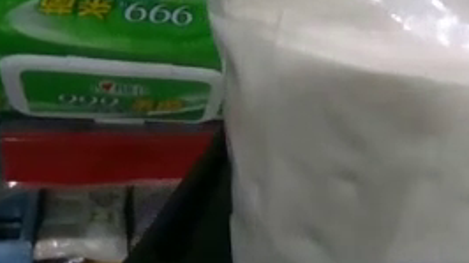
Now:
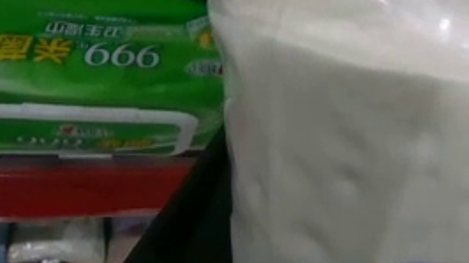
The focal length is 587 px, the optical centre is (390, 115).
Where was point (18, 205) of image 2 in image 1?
[56, 171]
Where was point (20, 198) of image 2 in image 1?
[58, 163]
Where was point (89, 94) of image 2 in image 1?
[128, 47]
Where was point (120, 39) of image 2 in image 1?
[156, 0]
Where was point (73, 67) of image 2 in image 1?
[113, 23]
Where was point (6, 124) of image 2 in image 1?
[50, 79]
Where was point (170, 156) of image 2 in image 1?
[197, 123]
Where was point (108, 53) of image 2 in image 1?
[146, 11]
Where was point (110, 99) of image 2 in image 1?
[147, 53]
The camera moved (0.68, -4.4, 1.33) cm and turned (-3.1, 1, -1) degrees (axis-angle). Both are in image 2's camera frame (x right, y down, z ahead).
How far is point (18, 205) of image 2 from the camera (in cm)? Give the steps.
Same point in image 1: (56, 171)
Lens distortion: small
Without the rotation = (56, 171) rotated by (3.1, -1, 1) degrees = (43, 134)
Parallax in y = 134 - 205 = -71 px
Pixels from centre = 134 - 115 = 19 px
Depth = (focal length * move down - pixels from centre * move ahead) / parallax = (587 * (-4.4) - 19 * 1.33) / (-71) = (-2582.8 - 25.27) / (-71) = -2608.07 / (-71) = 36.7 cm
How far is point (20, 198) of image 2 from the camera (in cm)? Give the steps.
Same point in image 1: (58, 163)
Lens distortion: small
Without the rotation = (58, 163) rotated by (3.1, -1, 1) degrees = (45, 126)
Parallax in y = 126 - 198 = -72 px
Pixels from centre = 126 - 115 = 11 px
Depth = (focal length * move down - pixels from centre * move ahead) / parallax = (587 * (-4.4) - 11 * 1.33) / (-72) = (-2582.8 - 14.63) / (-72) = -2597.43 / (-72) = 36.1 cm
